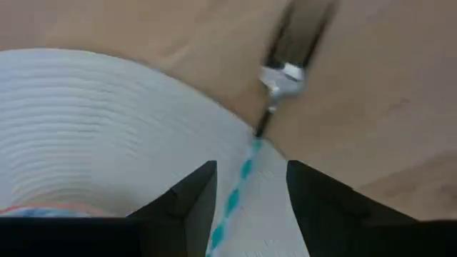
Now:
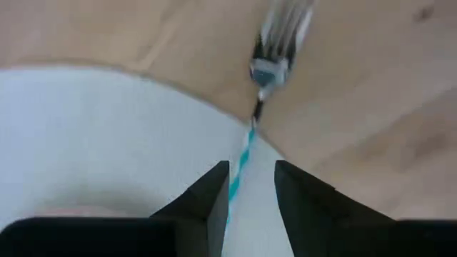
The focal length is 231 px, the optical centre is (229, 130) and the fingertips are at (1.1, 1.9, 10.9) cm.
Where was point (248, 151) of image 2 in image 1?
[251, 162]
